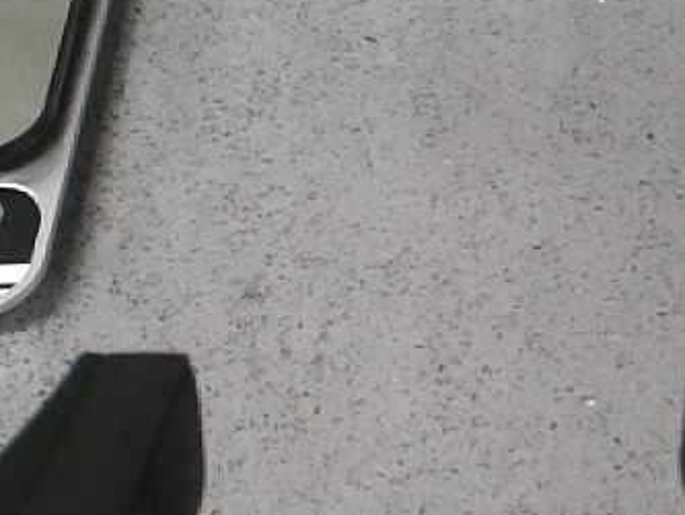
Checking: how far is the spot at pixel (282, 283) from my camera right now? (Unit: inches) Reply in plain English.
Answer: The spot at pixel (282, 283) has a depth from the camera of 14.7 inches.
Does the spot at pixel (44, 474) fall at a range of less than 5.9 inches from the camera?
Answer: yes
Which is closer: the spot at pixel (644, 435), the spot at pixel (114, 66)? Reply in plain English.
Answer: Looking at the spot at pixel (644, 435) and the spot at pixel (114, 66), the camera sits closer to the spot at pixel (644, 435).
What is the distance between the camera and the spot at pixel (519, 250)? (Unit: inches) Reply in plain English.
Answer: Relative to the camera, the spot at pixel (519, 250) sits at a depth of 14.8 inches.
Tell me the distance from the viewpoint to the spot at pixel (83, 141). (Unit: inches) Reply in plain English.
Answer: The spot at pixel (83, 141) is at a depth of 16.3 inches.
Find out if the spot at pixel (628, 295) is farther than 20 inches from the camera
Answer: no
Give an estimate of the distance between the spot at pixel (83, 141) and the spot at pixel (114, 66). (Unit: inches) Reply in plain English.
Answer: The distance of the spot at pixel (83, 141) from the spot at pixel (114, 66) is about 1.6 inches.
